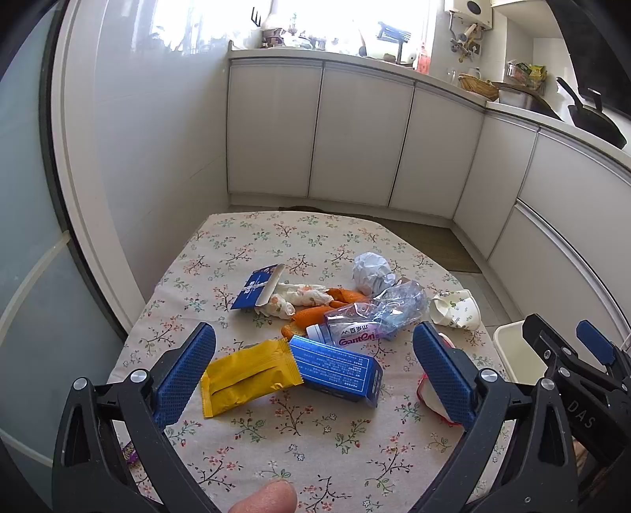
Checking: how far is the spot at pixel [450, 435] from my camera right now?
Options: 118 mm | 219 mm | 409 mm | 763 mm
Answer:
219 mm
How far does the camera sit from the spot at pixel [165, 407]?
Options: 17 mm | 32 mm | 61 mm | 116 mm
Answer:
61 mm
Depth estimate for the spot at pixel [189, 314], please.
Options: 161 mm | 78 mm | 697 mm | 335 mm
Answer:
335 mm
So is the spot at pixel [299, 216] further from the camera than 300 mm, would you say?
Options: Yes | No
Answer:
Yes
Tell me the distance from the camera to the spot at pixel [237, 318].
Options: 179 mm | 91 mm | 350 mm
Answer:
350 mm
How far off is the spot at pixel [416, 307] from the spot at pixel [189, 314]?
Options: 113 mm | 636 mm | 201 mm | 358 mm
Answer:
358 mm
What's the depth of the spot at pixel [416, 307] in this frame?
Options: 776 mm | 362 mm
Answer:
362 mm
